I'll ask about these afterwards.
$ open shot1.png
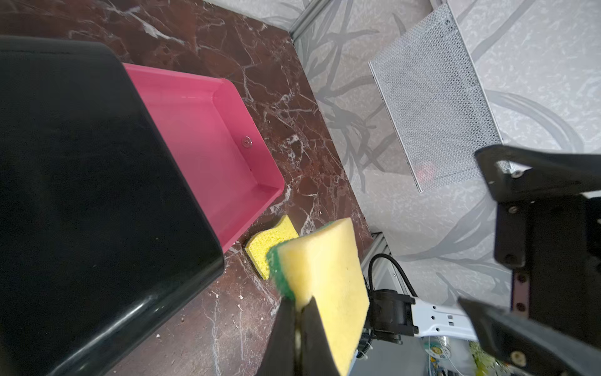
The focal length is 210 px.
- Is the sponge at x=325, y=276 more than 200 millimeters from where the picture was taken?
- no
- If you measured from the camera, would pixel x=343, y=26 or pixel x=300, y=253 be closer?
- pixel x=300, y=253
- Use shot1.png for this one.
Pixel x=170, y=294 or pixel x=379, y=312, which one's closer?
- pixel x=170, y=294
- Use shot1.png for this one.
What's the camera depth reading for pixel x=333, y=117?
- 757 millimeters
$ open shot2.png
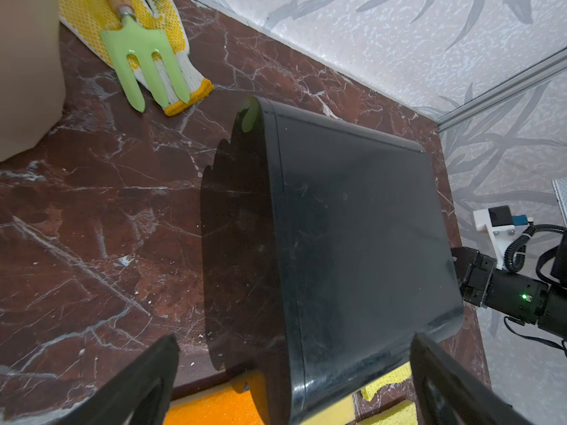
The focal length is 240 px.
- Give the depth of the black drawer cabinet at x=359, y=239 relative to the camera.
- 164 millimeters
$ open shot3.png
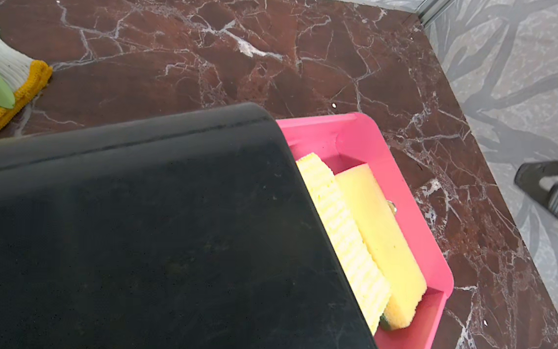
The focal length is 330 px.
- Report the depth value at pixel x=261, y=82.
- 426 millimeters
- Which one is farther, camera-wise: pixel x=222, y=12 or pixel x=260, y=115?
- pixel x=222, y=12
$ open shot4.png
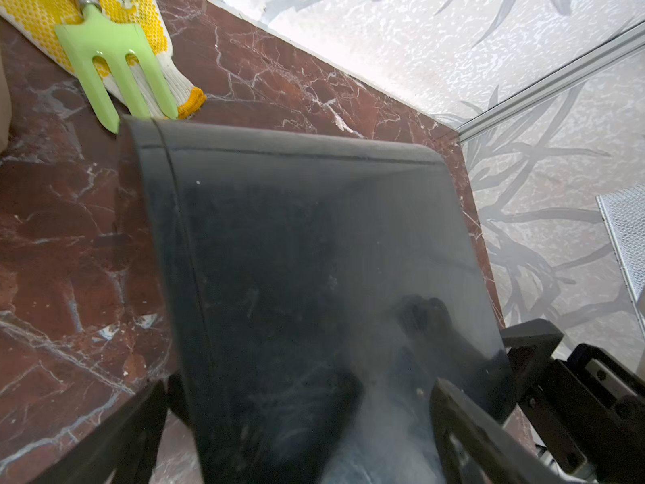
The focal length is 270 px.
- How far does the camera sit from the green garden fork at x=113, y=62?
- 226 millimeters
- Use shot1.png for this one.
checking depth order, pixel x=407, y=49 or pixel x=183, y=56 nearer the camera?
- pixel x=183, y=56
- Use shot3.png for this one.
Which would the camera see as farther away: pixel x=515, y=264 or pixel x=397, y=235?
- pixel x=515, y=264
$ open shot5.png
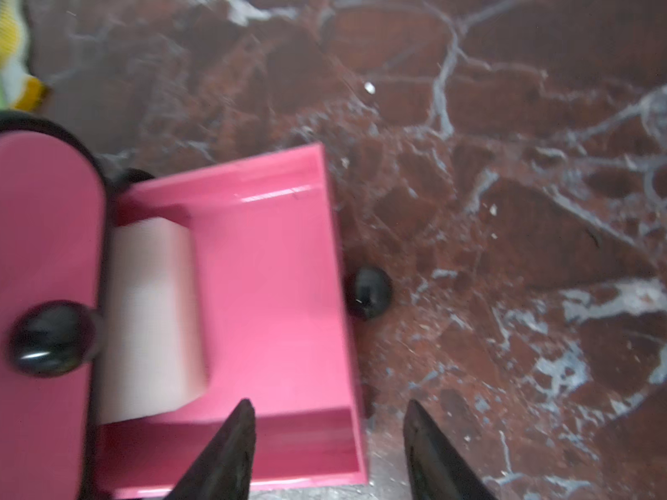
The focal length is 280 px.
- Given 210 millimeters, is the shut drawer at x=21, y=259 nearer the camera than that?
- yes
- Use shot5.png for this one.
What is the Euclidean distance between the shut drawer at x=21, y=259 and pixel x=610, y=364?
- 296 millimeters
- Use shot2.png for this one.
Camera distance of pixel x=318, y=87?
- 458 millimeters
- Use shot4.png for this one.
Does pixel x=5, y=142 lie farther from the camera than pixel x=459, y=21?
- no
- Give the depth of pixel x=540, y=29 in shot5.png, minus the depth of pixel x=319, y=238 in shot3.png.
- 43 millimeters
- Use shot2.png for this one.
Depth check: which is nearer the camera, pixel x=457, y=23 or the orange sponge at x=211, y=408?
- the orange sponge at x=211, y=408
